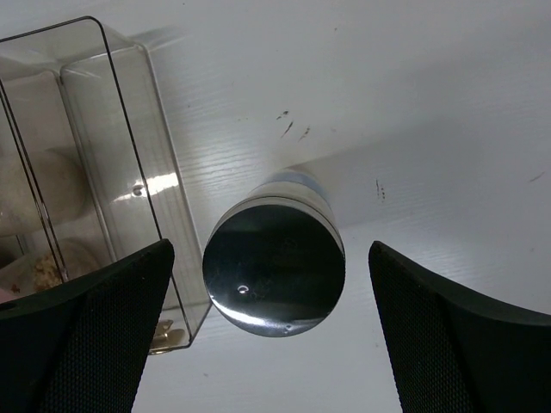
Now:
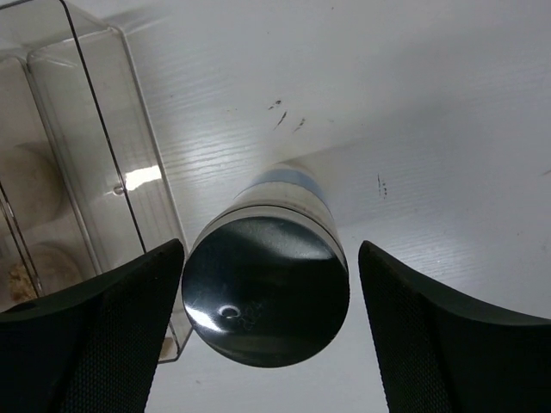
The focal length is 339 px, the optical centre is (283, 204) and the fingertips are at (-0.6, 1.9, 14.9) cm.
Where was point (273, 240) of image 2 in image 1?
[280, 226]
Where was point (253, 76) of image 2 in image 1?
[263, 88]
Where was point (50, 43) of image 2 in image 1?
[81, 58]
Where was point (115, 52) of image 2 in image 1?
[139, 66]
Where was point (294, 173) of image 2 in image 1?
[299, 175]
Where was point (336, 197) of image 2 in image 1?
[337, 200]
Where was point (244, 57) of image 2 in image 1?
[255, 71]
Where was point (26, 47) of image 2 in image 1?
[60, 62]
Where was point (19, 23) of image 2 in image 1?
[55, 41]
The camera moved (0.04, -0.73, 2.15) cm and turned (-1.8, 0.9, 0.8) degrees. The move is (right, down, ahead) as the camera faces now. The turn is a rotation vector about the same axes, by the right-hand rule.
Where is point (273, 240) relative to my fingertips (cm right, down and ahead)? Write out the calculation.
Same point in image 1: (280, 226)
Lens distortion: small
Without the rotation = (280, 226) rotated by (1.8, -0.9, -0.8) degrees = (275, 215)
Shift in y = 215 - 240 = -25 px
Pixels from centre = 215 - 204 = 11 px
Depth = (focal length * move down - pixels from centre * move ahead) / shift = (339 * (-0.73) - 11 * 2.15) / (-25) = (-247.47 - 23.65) / (-25) = -271.12 / (-25) = 10.8 cm
Right of the camera = (x - centre x) * depth / focal length = (273 - 283) * 10.8 / 339 = -0.3 cm
Down from the camera = (y - centre y) * depth / focal length = (240 - 204) * 10.8 / 339 = 1.1 cm
Offset = (right, down, depth) - fingertips = (-0.3, 1.1, 10.8) - (-0.6, 1.9, 14.9) = (0.3, -0.8, -4.1) cm
Between the fingers? no
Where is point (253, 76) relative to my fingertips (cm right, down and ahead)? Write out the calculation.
Same point in image 1: (263, 88)
Lens distortion: small
Without the rotation = (263, 88) rotated by (1.8, -0.9, -0.8) degrees = (256, 76)
Shift in x = 256 - 253 = 3 px, too small to triangulate
Depth: about 24.0 cm
Right of the camera = (x - centre x) * depth / focal length = (253 - 283) * 24.0 / 339 = -2.1 cm
Down from the camera = (y - centre y) * depth / focal length = (76 - 204) * 24.0 / 339 = -9.1 cm
Offset = (right, down, depth) - fingertips = (-2.1, -9.1, 24.0) - (-0.6, 1.9, 14.9) = (-1.5, -11.0, 9.1) cm
Between the fingers? no
